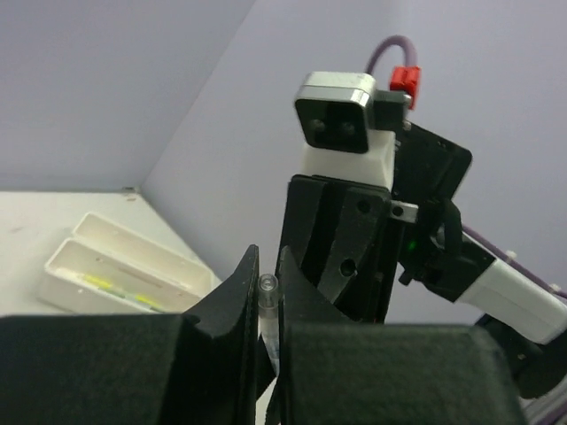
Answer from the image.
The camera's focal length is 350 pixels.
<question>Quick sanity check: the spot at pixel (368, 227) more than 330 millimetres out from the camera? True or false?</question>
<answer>false</answer>
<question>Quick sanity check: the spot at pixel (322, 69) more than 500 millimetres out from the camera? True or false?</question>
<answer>true</answer>
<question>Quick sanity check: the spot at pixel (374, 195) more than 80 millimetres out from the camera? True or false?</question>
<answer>true</answer>
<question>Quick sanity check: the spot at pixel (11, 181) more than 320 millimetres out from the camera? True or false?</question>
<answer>true</answer>
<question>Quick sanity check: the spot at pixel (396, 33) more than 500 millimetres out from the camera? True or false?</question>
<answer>true</answer>
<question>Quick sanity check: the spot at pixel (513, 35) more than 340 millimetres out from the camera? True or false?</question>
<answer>true</answer>
